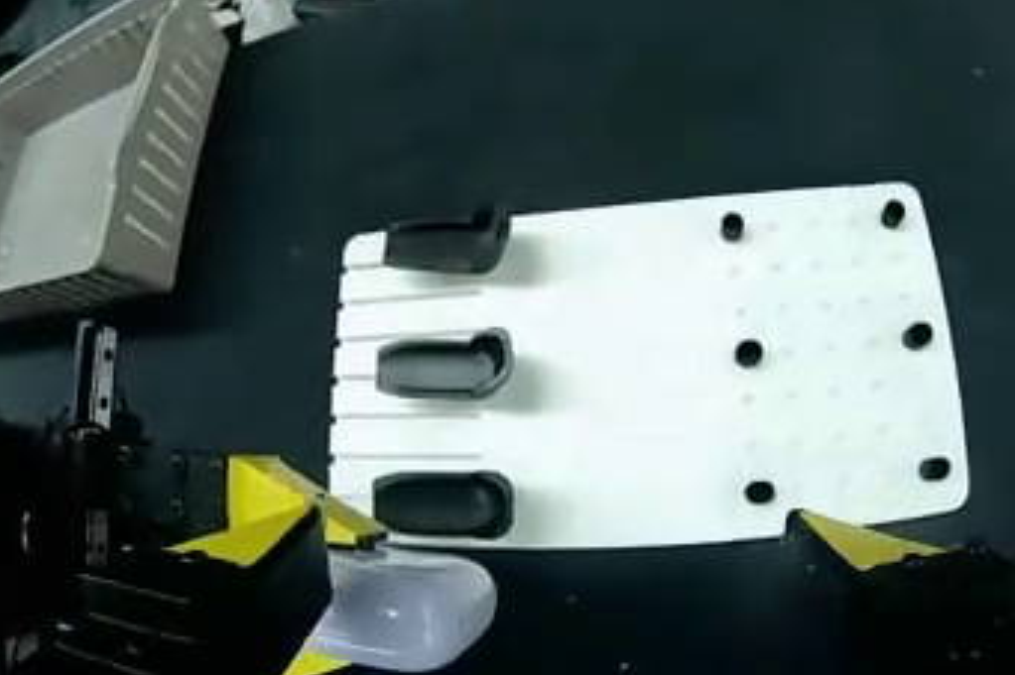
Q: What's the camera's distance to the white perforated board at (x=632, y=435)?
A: About 0.266 meters from the camera.
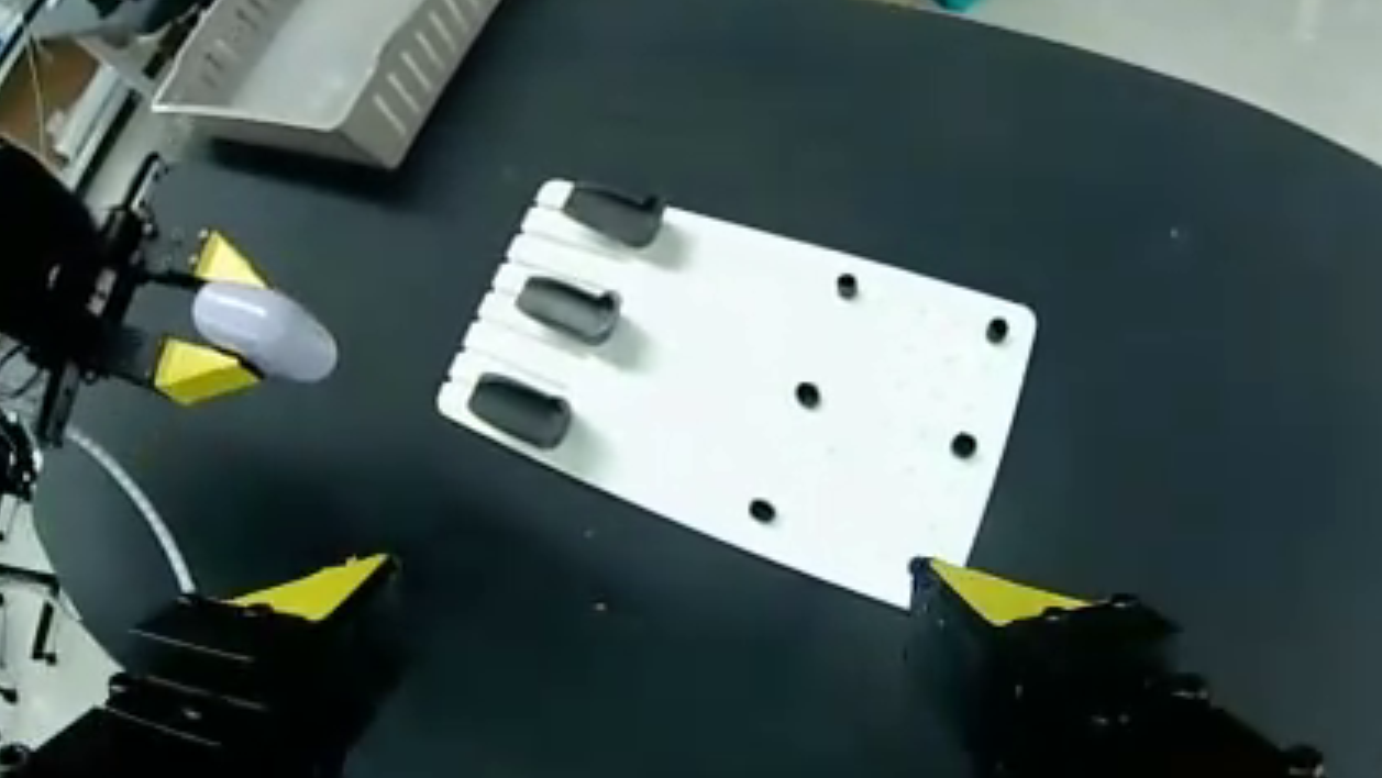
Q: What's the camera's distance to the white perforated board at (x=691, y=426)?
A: About 0.347 meters from the camera.
